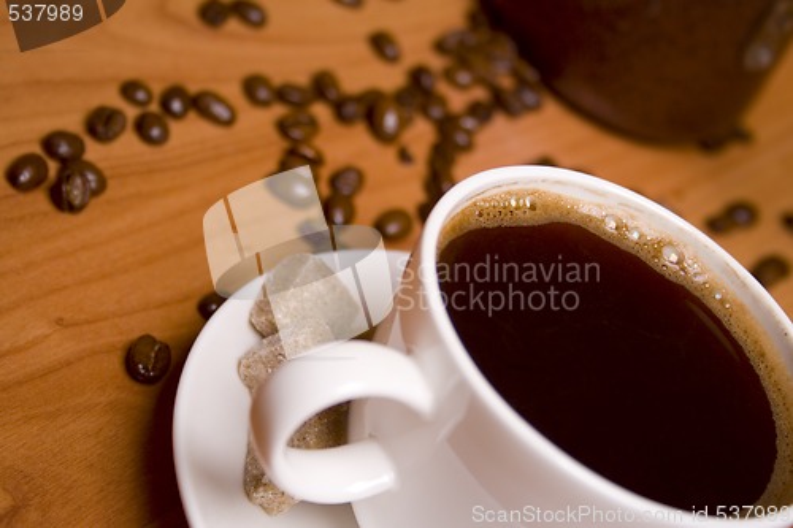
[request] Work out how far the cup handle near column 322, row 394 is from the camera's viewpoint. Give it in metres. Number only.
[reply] 0.209
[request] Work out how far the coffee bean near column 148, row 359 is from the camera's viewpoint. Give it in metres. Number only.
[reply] 0.280
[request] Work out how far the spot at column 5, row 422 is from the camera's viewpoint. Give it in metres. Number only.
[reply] 0.264
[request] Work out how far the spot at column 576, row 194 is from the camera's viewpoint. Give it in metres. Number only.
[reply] 0.253
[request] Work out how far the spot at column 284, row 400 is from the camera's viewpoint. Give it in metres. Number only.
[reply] 0.210
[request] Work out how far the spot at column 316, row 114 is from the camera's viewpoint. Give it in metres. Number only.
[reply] 0.363
